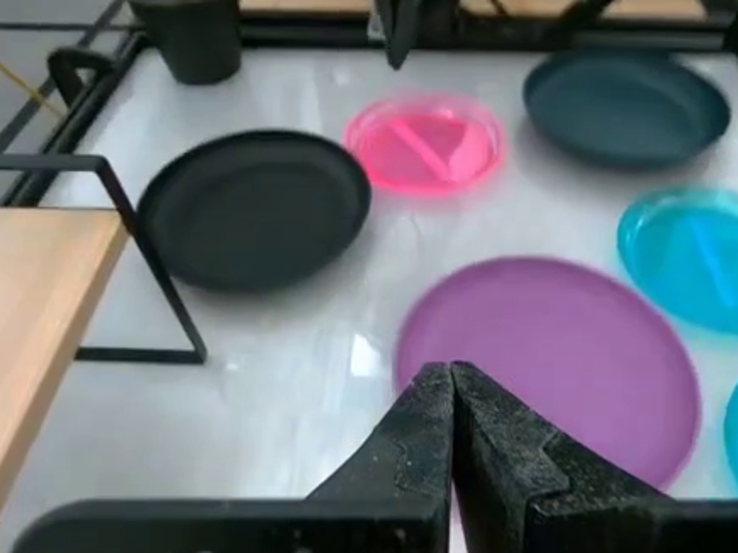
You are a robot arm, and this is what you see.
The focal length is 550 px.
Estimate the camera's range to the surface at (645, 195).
487 mm.

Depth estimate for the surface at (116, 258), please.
284 mm.

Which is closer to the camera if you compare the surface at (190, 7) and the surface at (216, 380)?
The surface at (216, 380).

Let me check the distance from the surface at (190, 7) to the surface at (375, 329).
388 mm.

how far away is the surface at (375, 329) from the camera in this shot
408 mm.

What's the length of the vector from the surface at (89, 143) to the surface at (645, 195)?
541 mm.

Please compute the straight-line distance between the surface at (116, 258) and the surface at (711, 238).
449 mm.

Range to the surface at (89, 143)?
568 mm.

